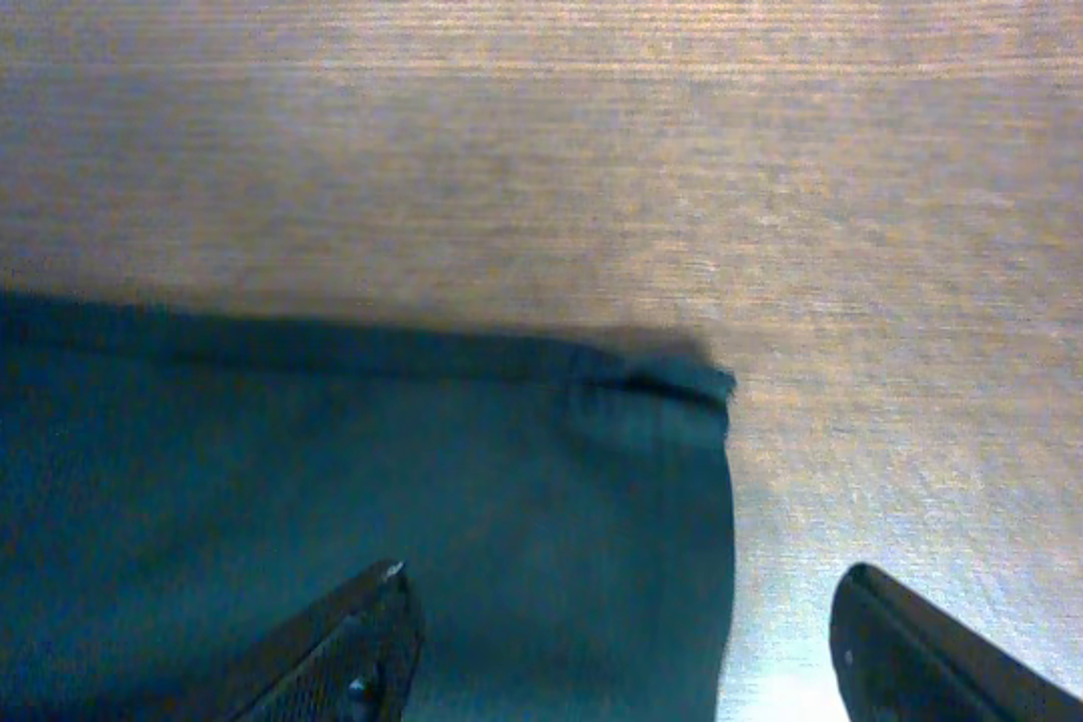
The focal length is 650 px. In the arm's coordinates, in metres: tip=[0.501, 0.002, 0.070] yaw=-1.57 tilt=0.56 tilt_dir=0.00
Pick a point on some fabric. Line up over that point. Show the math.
Fabric: at (231, 458)
Spot straight below the gripper: (624, 530)
Offset right in the image ~ -0.107 m
Offset up in the image ~ 0.017 m
Image right, in the arm's axes = (cos(yaw), sin(yaw)) = (cos(-1.57), sin(-1.57)) = (0.001, -1.000)
Image up, in the arm's axes = (-sin(yaw), cos(yaw)) = (1.000, 0.001)
Move = offset right * image right + offset up * image up = -0.107 * (0.001, -1.000) + 0.017 * (1.000, 0.001) = (0.017, 0.107) m
Target = tip + move = (0.501, 0.002) + (0.017, 0.107) = (0.518, 0.109) m
Length of the move = sqrt(0.017**2 + 0.107**2) = 0.108 m
Lined up to begin with (within 0.02 m)? 0.108 >= 0.02, so no
